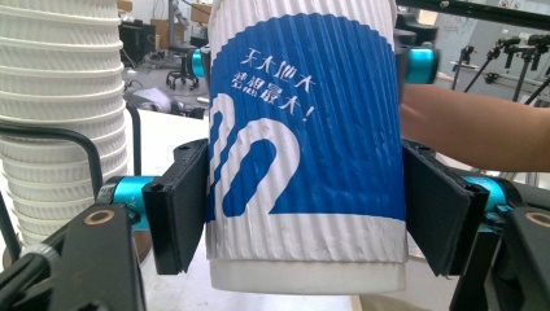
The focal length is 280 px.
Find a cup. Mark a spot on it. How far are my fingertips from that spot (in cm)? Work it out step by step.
Where the fingertips would meet: pixel (299, 173), depth ≈ 11.4 cm
Cup: pixel (305, 130), depth ≈ 7.5 cm
Ahead = object depth - fingertip depth = 7.5 - 11.4 = -3.9 cm
Right of the fingertips ≈ -0.2 cm
Down from the fingertips ≈ -1.4 cm
Total distance = √(ahead² + right² + down²) = √((-3.9)² + (-0.2)² + (-1.4)²) = 4.1 cm
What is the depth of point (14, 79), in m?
0.153
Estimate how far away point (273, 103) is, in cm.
7.7
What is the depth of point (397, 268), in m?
0.073
